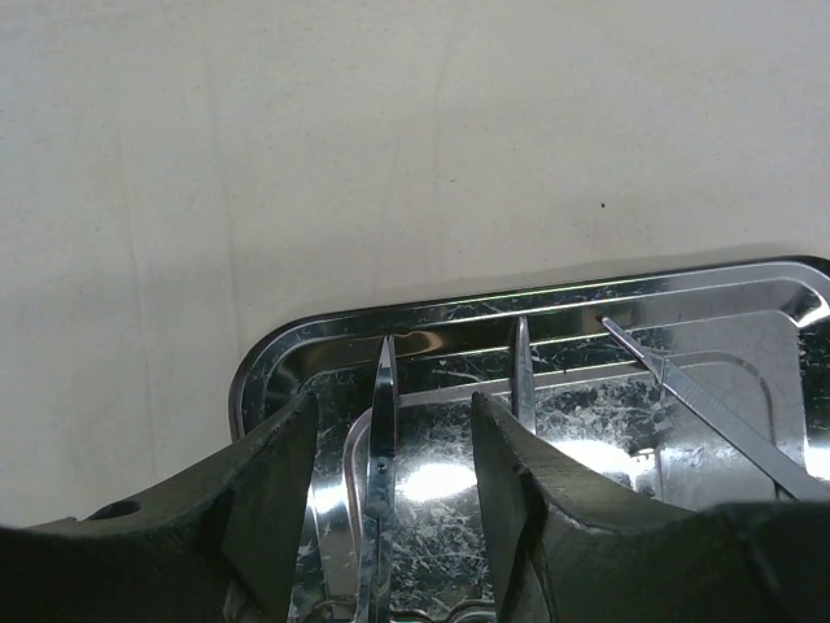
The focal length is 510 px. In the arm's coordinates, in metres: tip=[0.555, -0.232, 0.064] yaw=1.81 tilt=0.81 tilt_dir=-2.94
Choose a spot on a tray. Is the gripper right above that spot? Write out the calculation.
Tray: pixel (326, 340)
Going straight down, the gripper lands at: (394, 377)
Gap right in the image ≈ -0.025 m
Gap up in the image ≈ 0.014 m
Image right, in the arm's axes = (cos(yaw), sin(yaw)) = (cos(1.81), sin(1.81)) = (-0.237, 0.972)
Image up, in the arm's axes = (-sin(yaw), cos(yaw)) = (-0.972, -0.237)
Move = gap right · image right + gap up · image up = -0.025 · (-0.237, 0.972) + 0.014 · (-0.972, -0.237) = (-0.008, -0.028) m
New position = tip + move = (0.555, -0.232) + (-0.008, -0.028) = (0.547, -0.260) m
Length of the move = √((-0.008)² + (-0.028)²) = 0.029 m
Lined up (within 0.02 m)? 0.029 ≥ 0.02, so no
